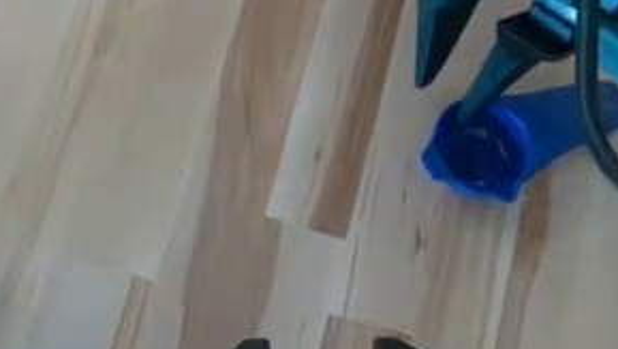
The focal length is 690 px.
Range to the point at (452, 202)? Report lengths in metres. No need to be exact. Roughly 0.38 metres.
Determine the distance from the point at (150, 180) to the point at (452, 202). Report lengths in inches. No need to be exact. Roughly 6 inches.
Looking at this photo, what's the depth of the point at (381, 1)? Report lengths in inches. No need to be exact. Roughly 16 inches.
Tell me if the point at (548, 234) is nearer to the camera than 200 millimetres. No.
